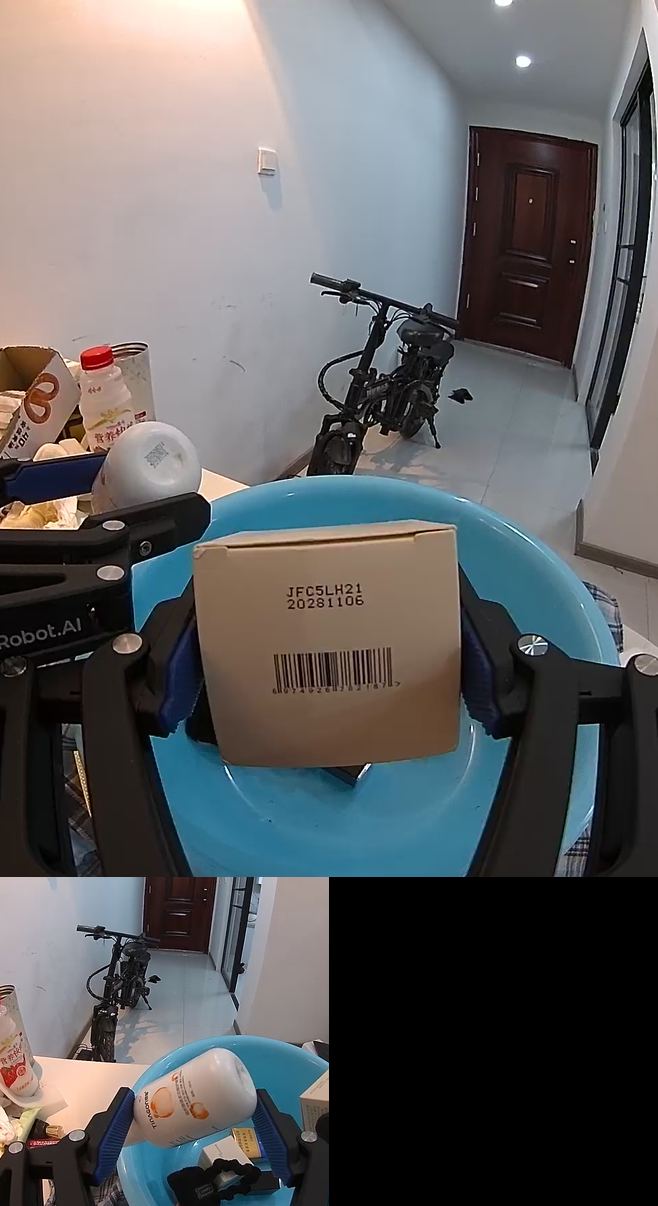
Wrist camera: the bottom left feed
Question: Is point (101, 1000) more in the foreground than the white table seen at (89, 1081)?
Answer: nope

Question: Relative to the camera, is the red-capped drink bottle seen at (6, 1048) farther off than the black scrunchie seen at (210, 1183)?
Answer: yep

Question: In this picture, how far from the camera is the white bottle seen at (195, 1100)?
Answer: 9.0cm

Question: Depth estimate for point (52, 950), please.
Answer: 107.3cm

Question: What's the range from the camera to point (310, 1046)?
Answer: 137.1cm

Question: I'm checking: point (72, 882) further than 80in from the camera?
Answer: nope

